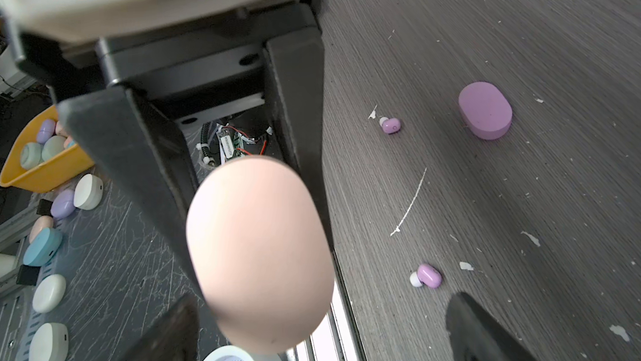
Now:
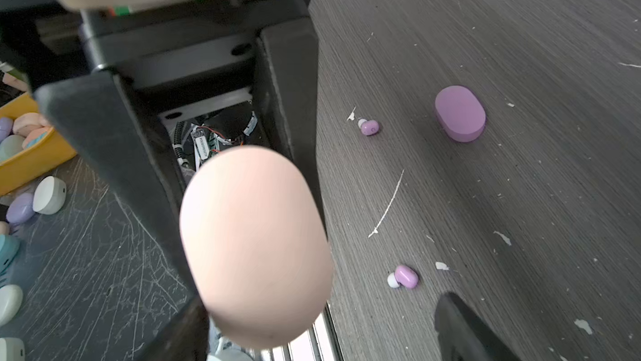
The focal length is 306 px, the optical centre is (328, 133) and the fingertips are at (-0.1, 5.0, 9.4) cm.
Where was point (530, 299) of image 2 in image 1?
[560, 302]
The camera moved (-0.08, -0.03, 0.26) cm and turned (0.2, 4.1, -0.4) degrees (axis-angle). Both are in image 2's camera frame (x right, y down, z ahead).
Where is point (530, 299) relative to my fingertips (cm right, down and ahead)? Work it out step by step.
In image 1: (560, 302)
Lens distortion: small
With the camera's turn undone = (560, 302) rotated by (-0.2, -4.1, 0.4) degrees = (527, 297)
Disparity in x = 527 - 530 = -3 px, too small to triangulate
Estimated depth ~ 25.1 cm
Right of the camera ~ 16.7 cm
Down from the camera ~ 12.8 cm
From the fingertips = (right, down, depth) - fingertips = (16.7, 12.8, 25.1) - (-0.1, 5.0, 9.4) = (16.8, 7.8, 15.7) cm
If I closed now, would that point be between the fingertips? no
